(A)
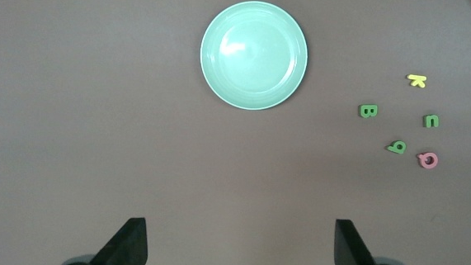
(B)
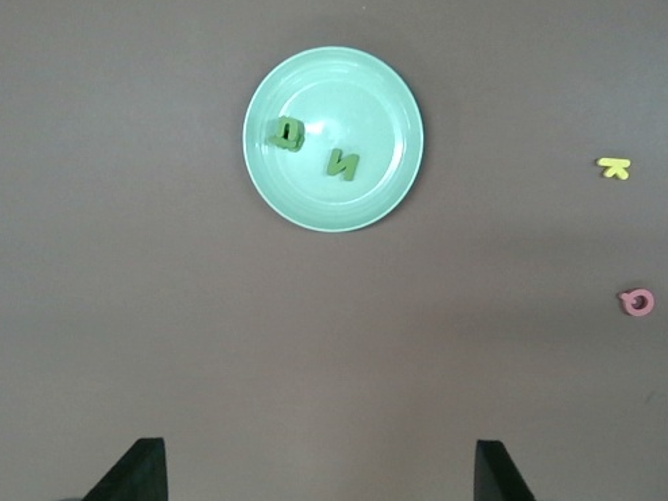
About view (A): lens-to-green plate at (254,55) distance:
613 millimetres
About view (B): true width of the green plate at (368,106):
200 millimetres
